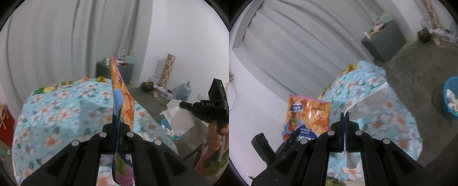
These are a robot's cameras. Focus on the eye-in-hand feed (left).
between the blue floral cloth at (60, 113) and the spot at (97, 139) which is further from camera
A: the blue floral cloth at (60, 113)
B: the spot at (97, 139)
A
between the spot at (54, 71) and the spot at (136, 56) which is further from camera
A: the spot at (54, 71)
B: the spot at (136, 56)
B
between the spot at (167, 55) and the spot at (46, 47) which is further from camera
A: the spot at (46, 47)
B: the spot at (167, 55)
B
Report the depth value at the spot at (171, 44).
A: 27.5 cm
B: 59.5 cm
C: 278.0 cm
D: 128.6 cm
D
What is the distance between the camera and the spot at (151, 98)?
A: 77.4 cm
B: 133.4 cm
B
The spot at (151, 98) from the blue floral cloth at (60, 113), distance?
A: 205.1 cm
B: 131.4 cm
B
